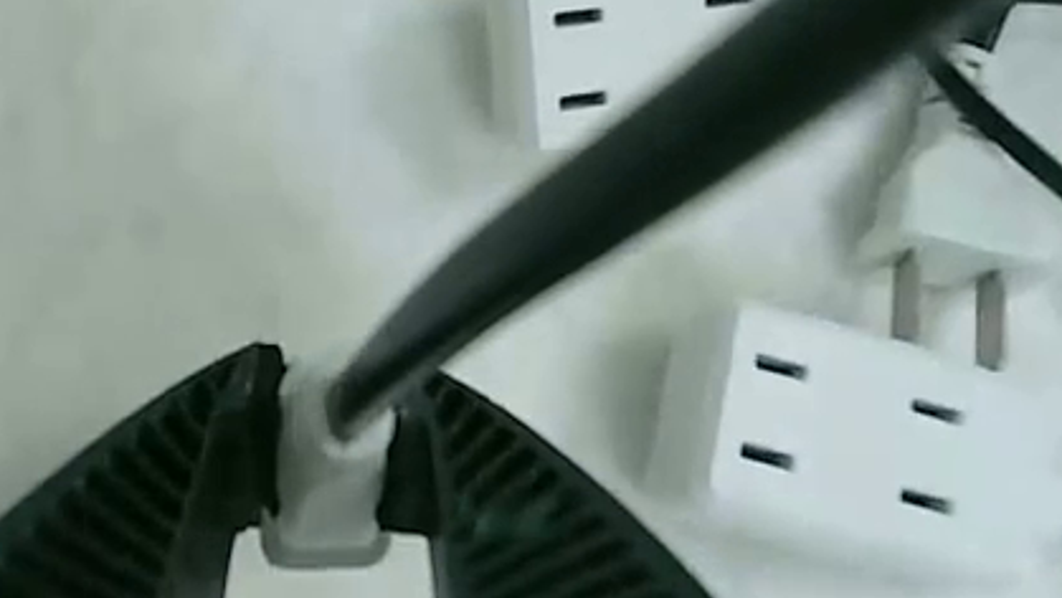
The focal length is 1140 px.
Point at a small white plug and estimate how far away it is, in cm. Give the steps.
Pixel: (809, 434)
Edges: (841, 561), (894, 339)
Size in pixels = √((894 - 841)² + (561 - 339)²) = 228 px
Actual size ≈ 3.1 cm
Distance = focal length · actual size / size in pixels = 1140 · 3.1 / 228 = 15.5 cm
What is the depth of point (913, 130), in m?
0.185
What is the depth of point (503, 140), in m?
0.183
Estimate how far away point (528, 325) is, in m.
0.176
